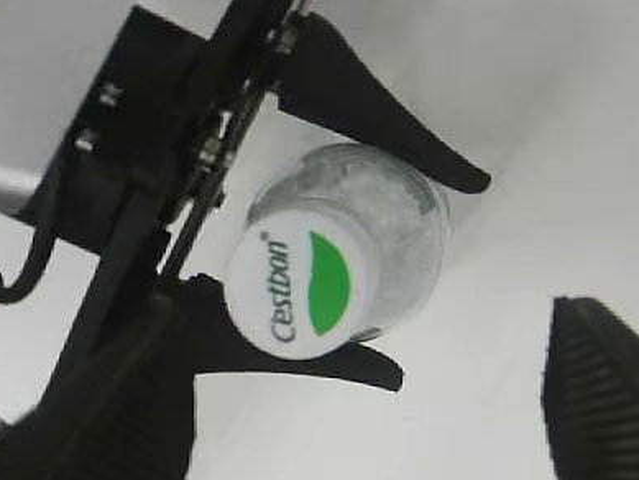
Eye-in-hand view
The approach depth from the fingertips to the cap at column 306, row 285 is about 0.04 m.
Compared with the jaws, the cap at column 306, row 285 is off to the left.
